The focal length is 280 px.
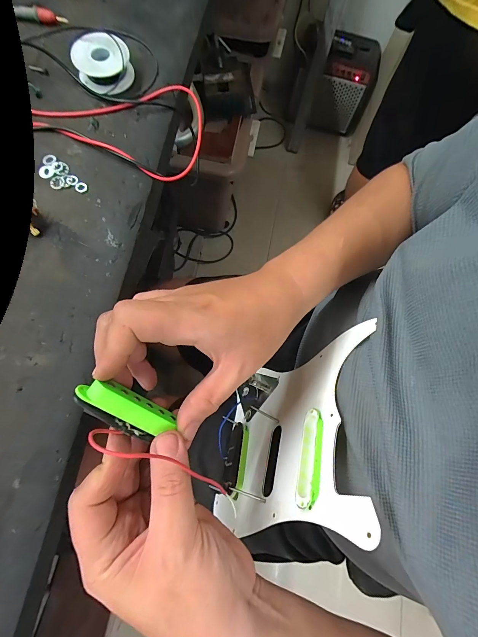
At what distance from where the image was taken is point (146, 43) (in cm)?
35.0

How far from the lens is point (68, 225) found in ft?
0.945

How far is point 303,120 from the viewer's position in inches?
49.95

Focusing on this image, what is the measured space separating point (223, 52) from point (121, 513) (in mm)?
1080

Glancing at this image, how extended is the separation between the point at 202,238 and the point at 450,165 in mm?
935

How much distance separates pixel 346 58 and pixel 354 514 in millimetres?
1453

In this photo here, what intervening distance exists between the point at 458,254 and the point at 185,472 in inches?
9.57

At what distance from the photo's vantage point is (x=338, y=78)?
1118 millimetres

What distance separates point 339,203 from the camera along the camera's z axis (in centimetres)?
119.7

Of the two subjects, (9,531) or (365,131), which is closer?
(9,531)

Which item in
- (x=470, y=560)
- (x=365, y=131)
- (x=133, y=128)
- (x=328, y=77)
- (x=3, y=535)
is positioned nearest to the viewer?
(x=470, y=560)

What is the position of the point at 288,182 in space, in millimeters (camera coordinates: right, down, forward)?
(227, -620, 1302)

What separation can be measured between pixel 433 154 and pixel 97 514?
1.374 ft

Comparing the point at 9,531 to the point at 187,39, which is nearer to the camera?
the point at 9,531

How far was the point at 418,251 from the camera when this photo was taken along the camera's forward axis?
0.241m

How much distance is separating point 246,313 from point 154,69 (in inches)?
13.63

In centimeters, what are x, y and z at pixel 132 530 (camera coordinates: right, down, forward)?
(-7.0, 13.9, 18.7)

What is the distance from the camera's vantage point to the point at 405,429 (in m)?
0.223

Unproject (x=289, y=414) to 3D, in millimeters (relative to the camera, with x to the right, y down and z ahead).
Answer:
(55, 104, 309)

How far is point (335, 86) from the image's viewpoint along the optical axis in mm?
1149

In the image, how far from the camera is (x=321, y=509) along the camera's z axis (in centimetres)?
21.8

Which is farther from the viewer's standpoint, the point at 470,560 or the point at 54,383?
the point at 54,383

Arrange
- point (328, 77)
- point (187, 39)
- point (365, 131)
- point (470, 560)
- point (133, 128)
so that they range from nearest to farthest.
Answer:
point (470, 560) < point (133, 128) < point (187, 39) < point (328, 77) < point (365, 131)
